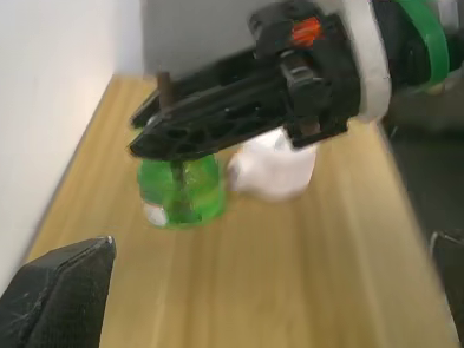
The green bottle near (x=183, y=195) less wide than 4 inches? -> Yes
